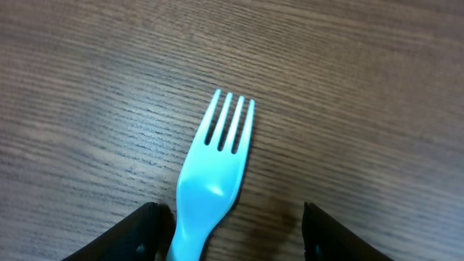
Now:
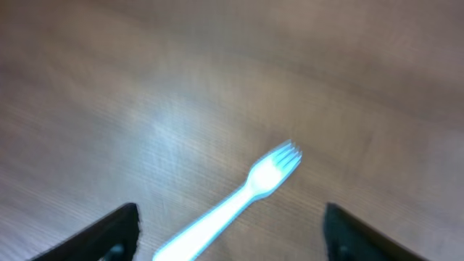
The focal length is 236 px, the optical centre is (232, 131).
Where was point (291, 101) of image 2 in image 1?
[360, 50]
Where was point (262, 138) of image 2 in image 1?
[322, 133]
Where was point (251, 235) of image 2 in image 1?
out of view
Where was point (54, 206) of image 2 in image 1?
out of view
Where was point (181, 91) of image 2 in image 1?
[138, 63]
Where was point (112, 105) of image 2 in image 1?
out of view
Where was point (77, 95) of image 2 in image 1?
out of view
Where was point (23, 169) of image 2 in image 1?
out of view
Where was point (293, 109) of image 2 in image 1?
[369, 65]
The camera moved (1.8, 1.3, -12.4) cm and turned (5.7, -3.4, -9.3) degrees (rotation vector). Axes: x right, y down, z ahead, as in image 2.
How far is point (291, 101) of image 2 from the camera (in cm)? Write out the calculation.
Same point in image 1: (360, 50)
Lens distortion: small
Without the rotation = (360, 50) rotated by (-5.7, 3.4, 9.3) degrees = (385, 96)
Disparity in x = 385 - 291 = 94 px
Pixels from centre = 385 - 232 = 153 px
Depth = (focal length * move right - pixels from centre * move ahead) / disparity = (236 * 1.8 - 153 * (-12.4)) / 94 = (424.8 - (-1897.2)) / 94 = 2322 / 94 = 24.7 cm
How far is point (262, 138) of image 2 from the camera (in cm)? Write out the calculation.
Same point in image 1: (322, 133)
Lens distortion: small
Without the rotation = (322, 133) rotated by (-5.7, 3.4, 9.3) degrees = (336, 173)
Disparity in x = 336 - 262 = 74 px
Pixels from centre = 336 - 232 = 104 px
Depth = (focal length * move right - pixels from centre * move ahead) / disparity = (236 * 1.8 - 104 * (-12.4)) / 74 = (424.8 - (-1289.6)) / 74 = 1714.4 / 74 = 23.2 cm
